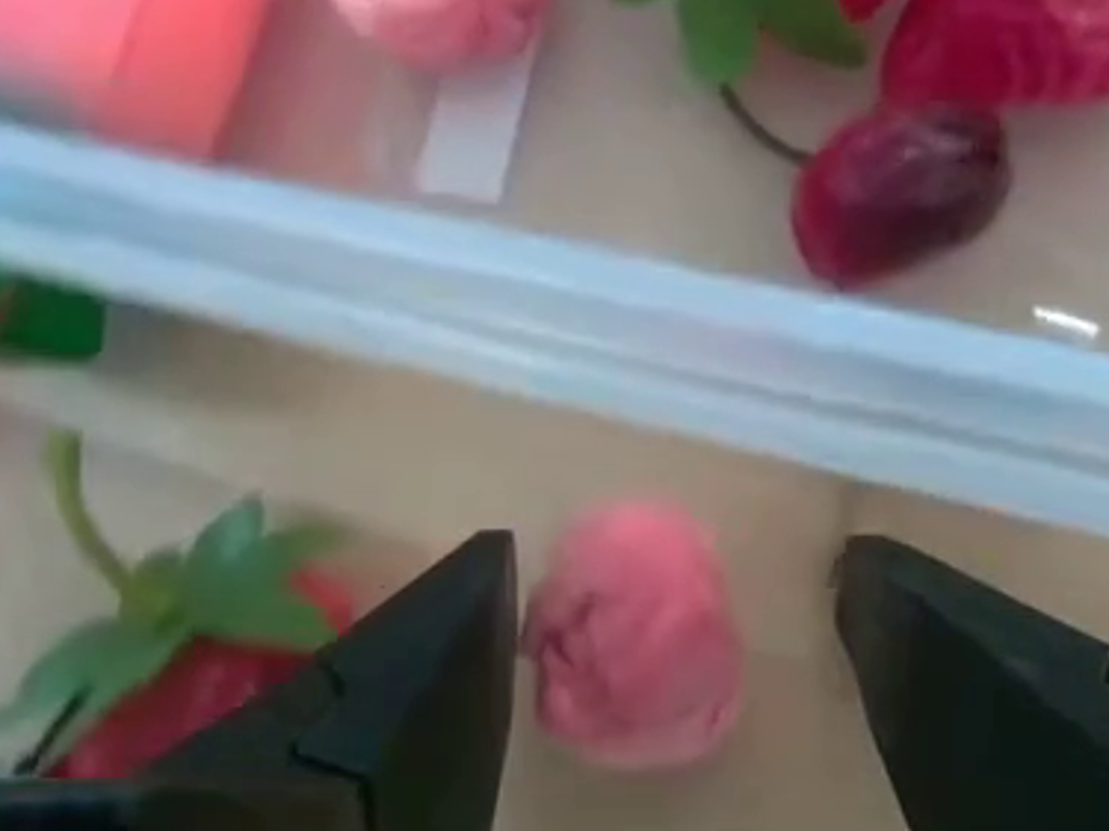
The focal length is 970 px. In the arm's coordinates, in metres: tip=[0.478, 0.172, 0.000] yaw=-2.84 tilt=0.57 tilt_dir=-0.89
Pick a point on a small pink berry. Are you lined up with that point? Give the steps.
Small pink berry: at (637, 634)
Going straight down, the gripper lands at: (711, 577)
Offset right in the picture ≈ -0.008 m
Offset up in the picture ≈ -0.006 m
Picture right, in the arm's axes = (cos(yaw), sin(yaw)) = (cos(-2.84), sin(-2.84)) = (-0.955, -0.297)
Picture up, in the arm's axes = (-sin(yaw), cos(yaw)) = (0.297, -0.955)
Move = offset right * picture right + offset up * picture up = -0.008 * (-0.955, -0.297) + (-0.006) * (0.297, -0.955) = (0.006, 0.008) m
Target = tip + move = (0.478, 0.172) + (0.006, 0.008) = (0.484, 0.180) m
Distance to move = sqrt(0.006^2 + 0.008^2) = 0.010 m
Lined up (within 0.02 m)? 0.010 < 0.02, so yes
